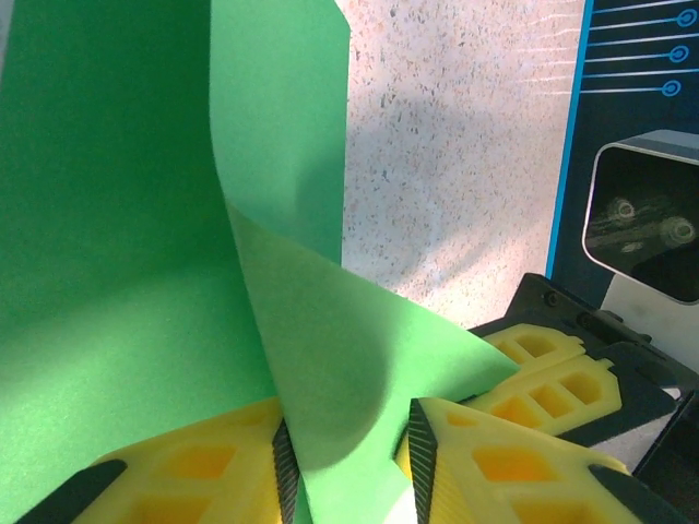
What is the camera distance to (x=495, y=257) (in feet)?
1.181

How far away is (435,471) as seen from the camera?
6.8cm

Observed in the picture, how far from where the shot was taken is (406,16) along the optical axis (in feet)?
0.621

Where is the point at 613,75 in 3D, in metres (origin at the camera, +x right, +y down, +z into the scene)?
(0.328, -0.231, 0.523)

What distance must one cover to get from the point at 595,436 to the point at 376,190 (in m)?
0.129

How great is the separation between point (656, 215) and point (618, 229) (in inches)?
0.55

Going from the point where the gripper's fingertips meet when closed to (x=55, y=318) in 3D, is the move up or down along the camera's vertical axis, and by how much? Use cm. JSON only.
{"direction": "up", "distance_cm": 2.1}

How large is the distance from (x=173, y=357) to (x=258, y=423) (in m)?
0.060

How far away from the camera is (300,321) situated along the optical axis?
79 millimetres

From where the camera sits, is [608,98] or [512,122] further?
[608,98]

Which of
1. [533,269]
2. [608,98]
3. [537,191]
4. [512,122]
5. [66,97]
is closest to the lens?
[66,97]

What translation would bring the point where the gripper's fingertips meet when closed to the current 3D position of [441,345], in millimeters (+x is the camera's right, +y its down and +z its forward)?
(21, -14, 10)

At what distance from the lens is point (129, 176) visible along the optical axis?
0.104m

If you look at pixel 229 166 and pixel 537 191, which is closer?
pixel 229 166

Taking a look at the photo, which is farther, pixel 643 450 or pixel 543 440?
pixel 643 450

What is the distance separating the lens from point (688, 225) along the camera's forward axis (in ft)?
0.395

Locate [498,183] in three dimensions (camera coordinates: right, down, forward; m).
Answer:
(0.117, -0.061, 0.333)

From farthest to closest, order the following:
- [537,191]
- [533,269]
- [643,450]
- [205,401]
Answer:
[533,269] > [537,191] > [205,401] > [643,450]

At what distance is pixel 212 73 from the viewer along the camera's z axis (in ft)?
0.379

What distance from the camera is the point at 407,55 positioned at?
0.643 feet

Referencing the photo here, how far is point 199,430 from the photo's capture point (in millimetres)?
73

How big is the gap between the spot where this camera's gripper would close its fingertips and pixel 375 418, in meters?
0.008

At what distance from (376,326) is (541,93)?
1.237 ft

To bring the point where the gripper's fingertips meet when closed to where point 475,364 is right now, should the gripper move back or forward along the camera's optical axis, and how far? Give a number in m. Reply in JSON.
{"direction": "forward", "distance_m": 0.019}

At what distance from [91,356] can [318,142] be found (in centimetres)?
10.0

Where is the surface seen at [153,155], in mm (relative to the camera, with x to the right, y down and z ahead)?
(-50, -27, 107)

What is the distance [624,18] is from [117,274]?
0.629 m
